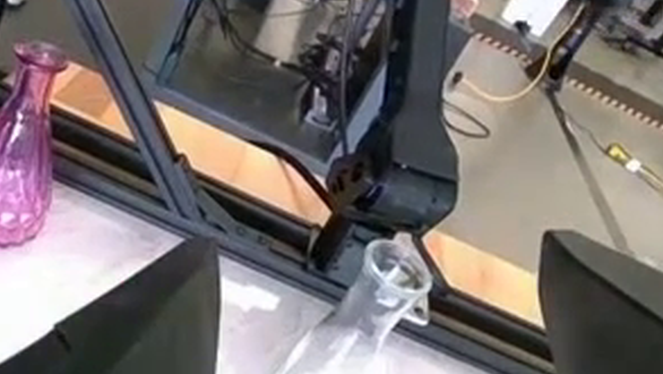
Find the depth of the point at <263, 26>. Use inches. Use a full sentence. The distance from the camera to the point at <263, 26> is 110.7 in.
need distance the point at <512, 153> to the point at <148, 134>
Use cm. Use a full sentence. A string stretched from the point at <512, 153> to the point at <148, 134> would measure 280.7 cm.
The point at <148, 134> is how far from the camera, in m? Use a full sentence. The point at <148, 134> sits 0.571 m from the camera.
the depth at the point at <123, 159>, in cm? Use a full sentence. Along the camera's viewing axis, the point at <123, 159> is 62.6 cm out.
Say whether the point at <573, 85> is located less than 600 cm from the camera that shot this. Yes
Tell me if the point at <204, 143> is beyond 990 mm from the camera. No
